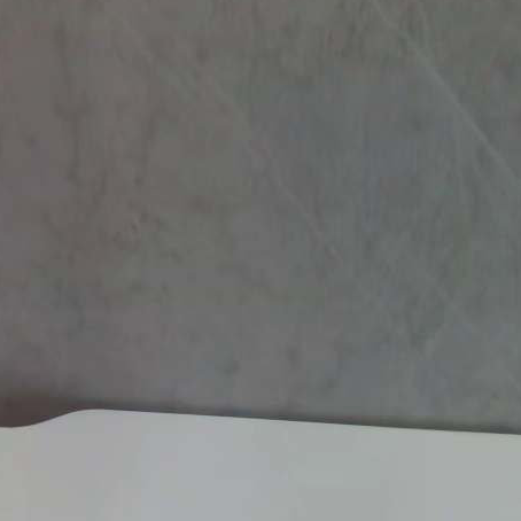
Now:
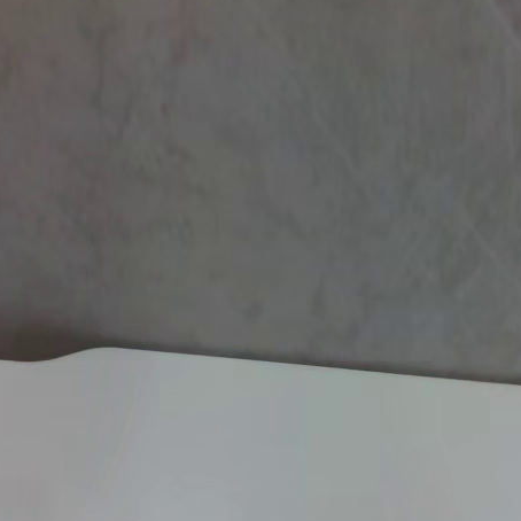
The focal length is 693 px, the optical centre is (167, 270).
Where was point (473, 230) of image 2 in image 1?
[436, 287]
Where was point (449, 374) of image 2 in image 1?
[425, 426]
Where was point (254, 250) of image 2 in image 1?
[229, 311]
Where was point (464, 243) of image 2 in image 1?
[428, 300]
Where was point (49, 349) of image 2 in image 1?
[34, 412]
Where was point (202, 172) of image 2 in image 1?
[176, 239]
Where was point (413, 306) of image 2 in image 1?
[385, 361]
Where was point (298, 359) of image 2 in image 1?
[278, 416]
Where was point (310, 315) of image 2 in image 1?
[287, 372]
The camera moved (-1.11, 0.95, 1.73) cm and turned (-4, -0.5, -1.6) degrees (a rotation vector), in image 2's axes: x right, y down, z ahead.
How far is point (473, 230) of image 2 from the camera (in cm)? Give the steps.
In image 1: (436, 287)
Lens distortion: small
With the camera's turn undone = (436, 287) rotated by (4, 0.5, 1.6) degrees = (443, 246)
Disparity in x = 443 − 473 = -30 px
Pixels from centre = 443 − 167 = 276 px
Depth = (focal length × move right − pixels from centre × move ahead) ÷ disparity = (693 × (-1.11) − 276 × 1.73) ÷ (-30) = (-769.23 − 477.48) ÷ (-30) = -1246.71 ÷ (-30) = 41.6 cm
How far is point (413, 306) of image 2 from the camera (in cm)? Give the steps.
In image 1: (385, 361)
Lens distortion: small
With the camera's turn undone = (385, 361) rotated by (4, 0.5, 1.6) degrees = (388, 318)
Disparity in x = 388 − 413 = -25 px
Pixels from centre = 388 − 167 = 221 px
Depth = (focal length × move right − pixels from centre × move ahead) ÷ disparity = (693 × (-1.11) − 221 × 1.73) ÷ (-25) = (-769.23 − 382.33) ÷ (-25) = -1151.56 ÷ (-25) = 46.1 cm
